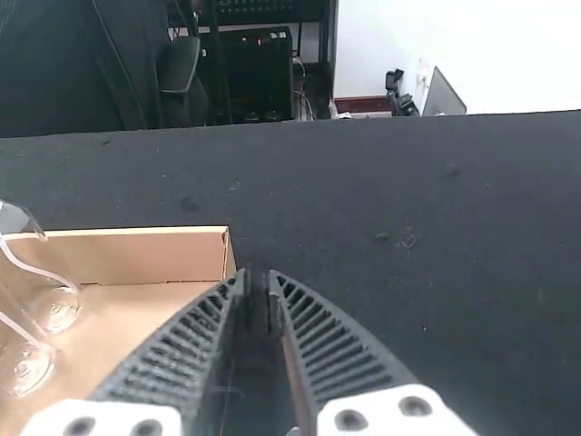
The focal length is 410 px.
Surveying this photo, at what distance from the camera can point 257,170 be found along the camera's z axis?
35.8 centimetres

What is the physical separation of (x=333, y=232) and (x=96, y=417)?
0.244 metres

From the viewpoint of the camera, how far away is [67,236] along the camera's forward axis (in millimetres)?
246

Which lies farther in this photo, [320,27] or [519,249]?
[320,27]

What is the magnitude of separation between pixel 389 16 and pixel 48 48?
1.143m

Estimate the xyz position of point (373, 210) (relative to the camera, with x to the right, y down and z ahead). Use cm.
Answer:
(6.9, -0.3, 31.8)

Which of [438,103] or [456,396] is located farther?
[438,103]

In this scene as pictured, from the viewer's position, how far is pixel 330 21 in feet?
4.604

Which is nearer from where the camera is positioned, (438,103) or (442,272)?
(442,272)

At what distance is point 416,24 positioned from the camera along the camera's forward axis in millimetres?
1356

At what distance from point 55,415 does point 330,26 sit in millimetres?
1518

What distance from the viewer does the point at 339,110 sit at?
1567mm

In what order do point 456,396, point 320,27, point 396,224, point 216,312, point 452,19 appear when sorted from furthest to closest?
1. point 320,27
2. point 452,19
3. point 396,224
4. point 456,396
5. point 216,312

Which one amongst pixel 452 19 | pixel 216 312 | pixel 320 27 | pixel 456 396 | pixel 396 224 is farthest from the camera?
pixel 320 27

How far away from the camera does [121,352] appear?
25.1 cm

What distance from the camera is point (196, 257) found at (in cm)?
26.0

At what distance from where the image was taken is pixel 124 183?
357 mm

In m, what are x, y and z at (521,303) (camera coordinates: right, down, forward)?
(0.148, 0.056, 0.258)

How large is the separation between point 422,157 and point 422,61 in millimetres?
1078

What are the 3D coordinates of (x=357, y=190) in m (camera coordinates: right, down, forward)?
(0.059, -0.019, 0.334)

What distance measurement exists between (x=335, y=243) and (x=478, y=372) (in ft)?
0.389

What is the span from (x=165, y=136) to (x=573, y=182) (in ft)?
1.156

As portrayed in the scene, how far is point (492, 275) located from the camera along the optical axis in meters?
0.273
